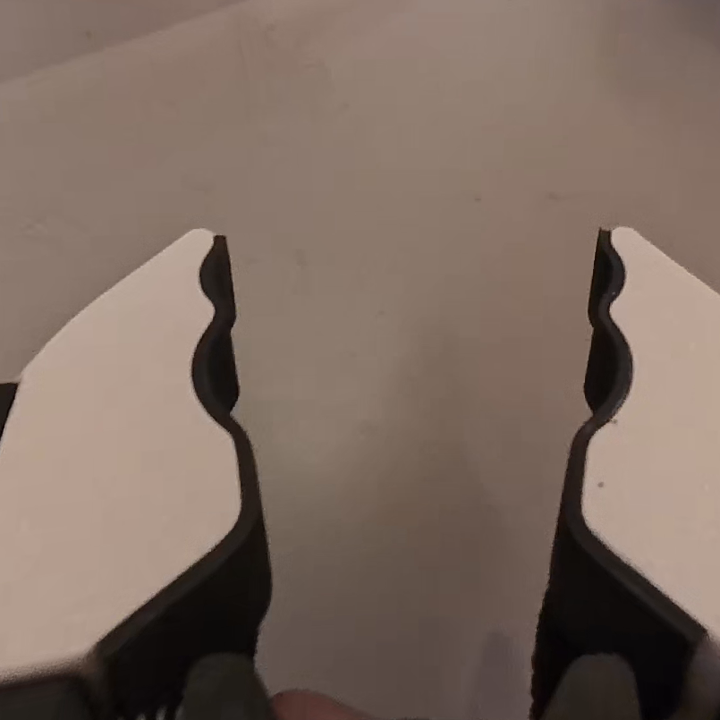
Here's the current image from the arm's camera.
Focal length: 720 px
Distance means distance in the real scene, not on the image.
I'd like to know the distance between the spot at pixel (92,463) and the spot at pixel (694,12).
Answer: 15.6in
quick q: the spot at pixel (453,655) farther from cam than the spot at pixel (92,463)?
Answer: yes
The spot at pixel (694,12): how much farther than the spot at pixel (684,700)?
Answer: 11.4in
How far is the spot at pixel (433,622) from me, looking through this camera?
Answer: 8.5in
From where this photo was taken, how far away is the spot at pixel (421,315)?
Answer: 10.3in
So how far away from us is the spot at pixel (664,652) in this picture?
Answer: 2.6in
